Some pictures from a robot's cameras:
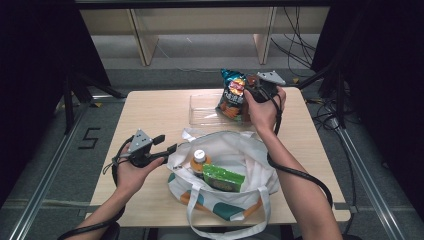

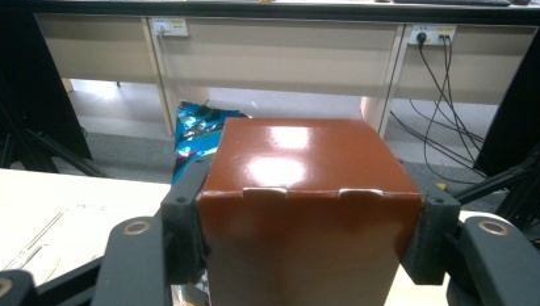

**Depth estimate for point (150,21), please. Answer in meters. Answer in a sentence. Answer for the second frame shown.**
The depth at point (150,21) is 1.32 metres.

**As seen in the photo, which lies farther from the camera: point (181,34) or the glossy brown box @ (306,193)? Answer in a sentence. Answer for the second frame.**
Out of point (181,34) and the glossy brown box @ (306,193), the one further from the camera is point (181,34).

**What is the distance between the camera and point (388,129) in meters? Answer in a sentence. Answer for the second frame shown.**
The distance between the lens and point (388,129) is 1.74 metres.

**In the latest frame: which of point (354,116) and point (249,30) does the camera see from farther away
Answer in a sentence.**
Seen from the camera, of point (354,116) and point (249,30) the further one is point (354,116).

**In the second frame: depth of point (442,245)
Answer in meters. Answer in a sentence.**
The depth at point (442,245) is 0.07 metres.

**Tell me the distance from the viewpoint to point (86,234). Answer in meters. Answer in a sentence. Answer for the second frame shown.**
Measured from the camera, point (86,234) is 0.30 metres away.

